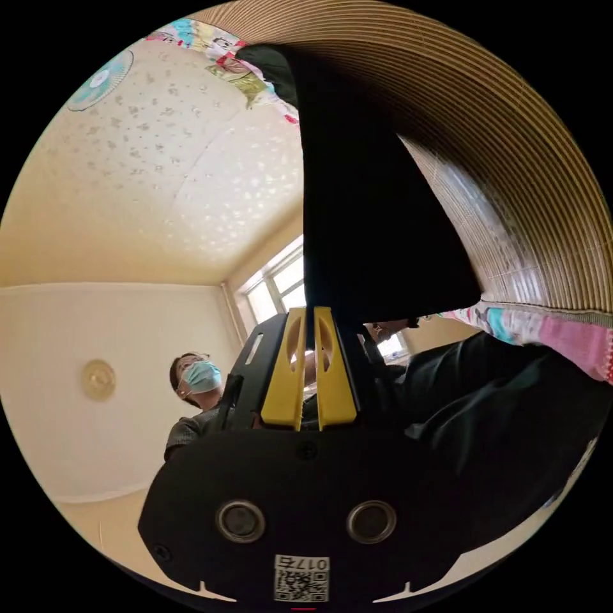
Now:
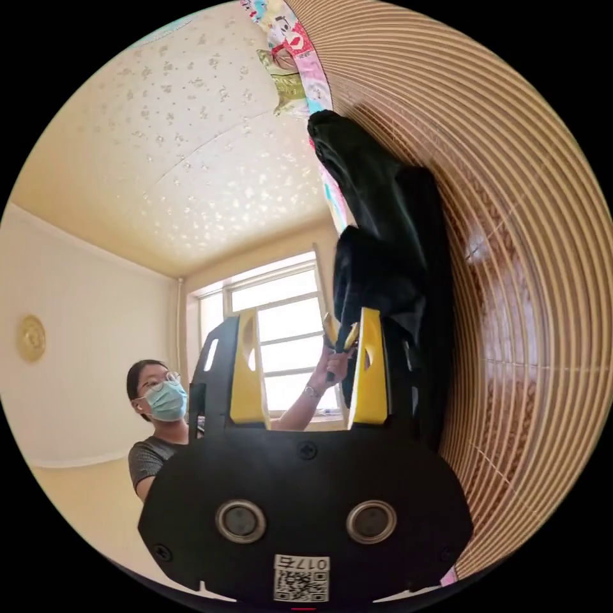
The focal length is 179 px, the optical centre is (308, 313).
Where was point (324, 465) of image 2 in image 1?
on the gripper
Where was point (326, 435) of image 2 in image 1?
on the gripper
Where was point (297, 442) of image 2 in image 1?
on the gripper
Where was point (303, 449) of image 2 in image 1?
on the gripper
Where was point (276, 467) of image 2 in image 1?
on the gripper
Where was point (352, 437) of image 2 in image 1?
on the gripper
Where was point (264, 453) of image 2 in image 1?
on the gripper
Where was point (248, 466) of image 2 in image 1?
on the gripper
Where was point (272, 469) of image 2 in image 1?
on the gripper
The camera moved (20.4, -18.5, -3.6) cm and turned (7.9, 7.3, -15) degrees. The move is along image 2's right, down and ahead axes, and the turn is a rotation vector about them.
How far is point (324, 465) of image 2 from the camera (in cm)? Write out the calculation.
Same point in image 1: it moves with the camera, so can't triangulate
Estimated depth ≈ 4.1 cm
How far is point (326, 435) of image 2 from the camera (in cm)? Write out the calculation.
Same point in image 1: it moves with the camera, so can't triangulate
Estimated depth ≈ 4.8 cm
